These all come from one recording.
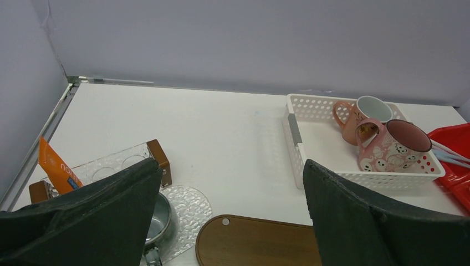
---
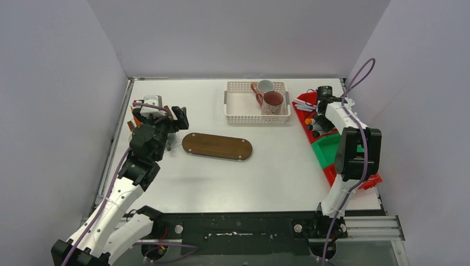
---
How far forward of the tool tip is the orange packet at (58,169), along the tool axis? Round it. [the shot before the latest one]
For the fingertips to be even with the orange packet at (58,169), the arm must advance 0.08 metres.
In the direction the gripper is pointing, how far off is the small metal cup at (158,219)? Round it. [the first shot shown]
The approach-axis offset between the TCP and the small metal cup at (158,219) is 0.06 metres.
